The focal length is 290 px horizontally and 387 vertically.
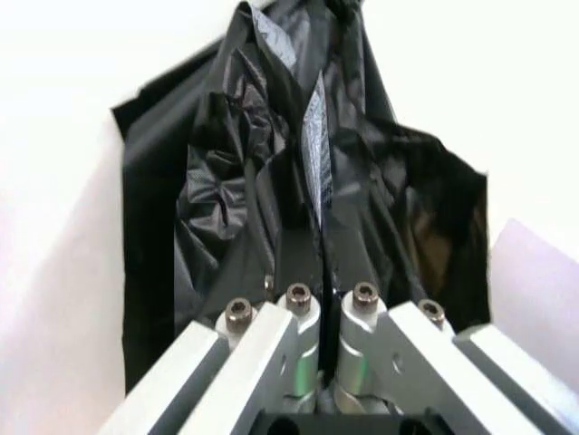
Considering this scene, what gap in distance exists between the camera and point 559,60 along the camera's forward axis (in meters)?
0.469

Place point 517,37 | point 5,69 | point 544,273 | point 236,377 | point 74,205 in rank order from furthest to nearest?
point 544,273 → point 517,37 → point 74,205 → point 5,69 → point 236,377

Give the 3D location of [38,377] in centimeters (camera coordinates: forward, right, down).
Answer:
(28.7, -24.9, 11.9)

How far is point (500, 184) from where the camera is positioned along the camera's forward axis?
54.0cm

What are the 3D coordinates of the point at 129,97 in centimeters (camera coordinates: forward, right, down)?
(23.0, -12.6, -7.1)

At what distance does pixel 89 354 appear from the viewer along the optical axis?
0.994 feet

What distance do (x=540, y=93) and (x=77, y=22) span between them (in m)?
0.631

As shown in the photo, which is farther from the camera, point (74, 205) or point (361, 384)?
point (74, 205)

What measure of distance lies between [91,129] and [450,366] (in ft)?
0.860

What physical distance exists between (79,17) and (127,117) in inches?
2.22

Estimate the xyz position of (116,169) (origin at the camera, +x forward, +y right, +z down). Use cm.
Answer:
(24.6, -14.6, -3.0)

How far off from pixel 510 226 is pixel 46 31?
2.313 ft

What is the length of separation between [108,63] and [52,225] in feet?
0.370

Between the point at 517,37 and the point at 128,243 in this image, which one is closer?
the point at 128,243

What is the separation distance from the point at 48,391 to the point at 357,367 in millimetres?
356

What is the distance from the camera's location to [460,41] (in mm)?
364

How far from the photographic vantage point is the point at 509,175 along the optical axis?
0.540m

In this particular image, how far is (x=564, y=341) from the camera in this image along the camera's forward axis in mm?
489

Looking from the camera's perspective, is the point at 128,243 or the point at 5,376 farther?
the point at 5,376

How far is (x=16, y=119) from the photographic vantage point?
20.5 cm

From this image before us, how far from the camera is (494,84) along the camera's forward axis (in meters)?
0.425

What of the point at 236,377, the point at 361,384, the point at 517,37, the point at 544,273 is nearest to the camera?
the point at 236,377

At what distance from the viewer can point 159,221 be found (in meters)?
0.226
